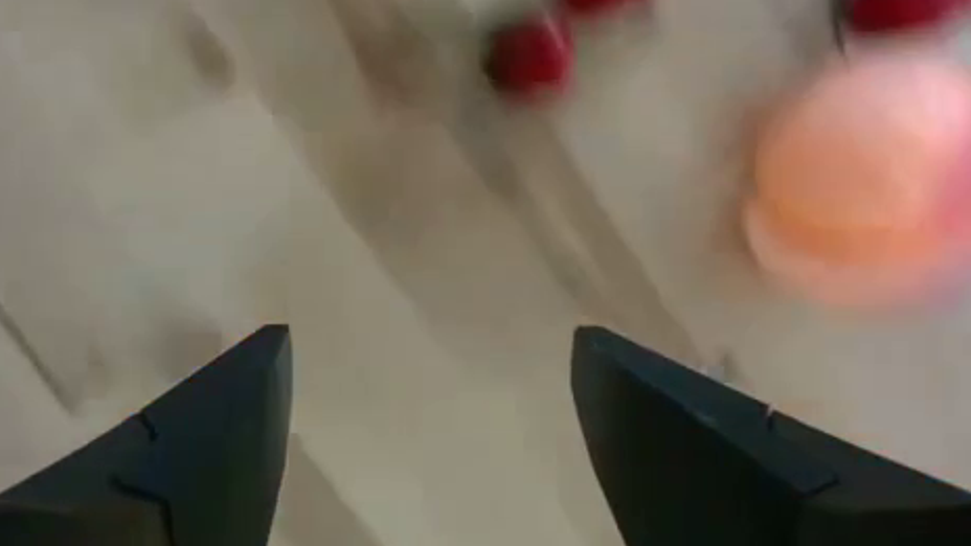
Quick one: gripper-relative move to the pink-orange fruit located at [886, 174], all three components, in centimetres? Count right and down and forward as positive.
10.0, -1.7, 4.9
